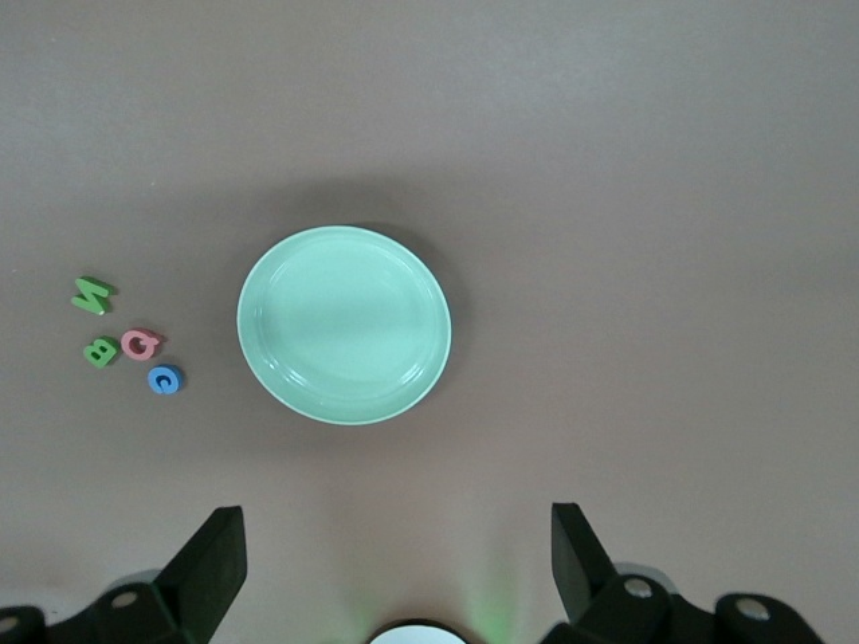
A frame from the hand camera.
What forward distance along the gripper's axis separates the fingertips from the mint green plate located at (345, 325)? Measure in centimeters. -> 34.4 cm
What is the two-direction offset between the gripper axis and the mint green plate? Measure in centimeters. -> 7.0 cm left / 1.9 cm up
